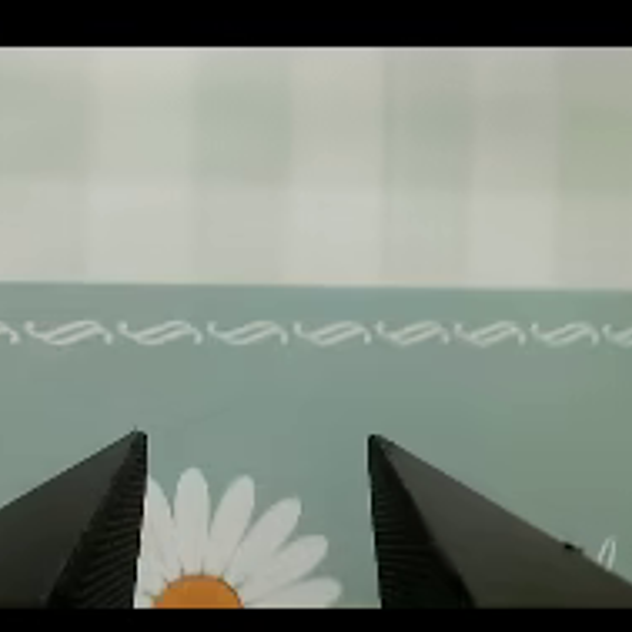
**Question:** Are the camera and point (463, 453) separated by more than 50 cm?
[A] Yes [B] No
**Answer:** [B] No

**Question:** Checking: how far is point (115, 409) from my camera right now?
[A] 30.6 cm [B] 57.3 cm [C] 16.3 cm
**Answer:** [A] 30.6 cm

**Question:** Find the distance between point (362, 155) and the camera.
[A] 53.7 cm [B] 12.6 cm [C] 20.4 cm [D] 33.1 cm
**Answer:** [D] 33.1 cm

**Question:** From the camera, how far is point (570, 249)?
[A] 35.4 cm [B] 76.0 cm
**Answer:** [A] 35.4 cm

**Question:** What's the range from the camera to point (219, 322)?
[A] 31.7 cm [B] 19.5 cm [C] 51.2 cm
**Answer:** [A] 31.7 cm

